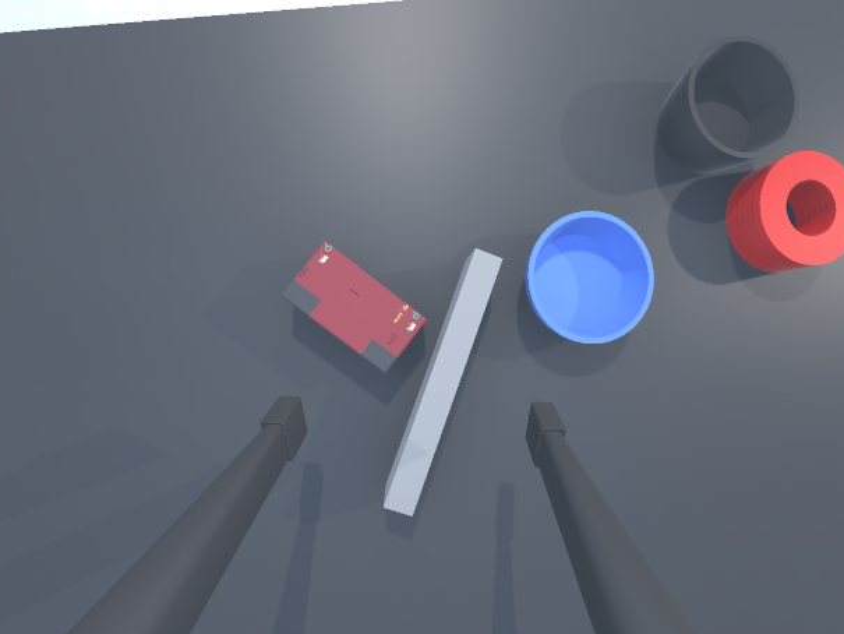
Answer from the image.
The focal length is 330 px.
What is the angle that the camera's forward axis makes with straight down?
5 deg

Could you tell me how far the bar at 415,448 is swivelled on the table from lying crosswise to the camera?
70 deg

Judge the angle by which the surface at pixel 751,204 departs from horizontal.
90 deg

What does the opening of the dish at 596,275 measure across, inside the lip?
6 cm

